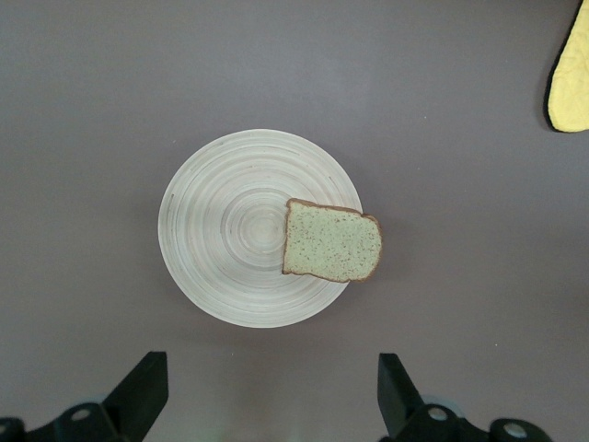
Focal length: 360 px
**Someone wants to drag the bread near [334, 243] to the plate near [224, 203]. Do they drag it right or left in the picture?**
left

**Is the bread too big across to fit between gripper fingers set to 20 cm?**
no

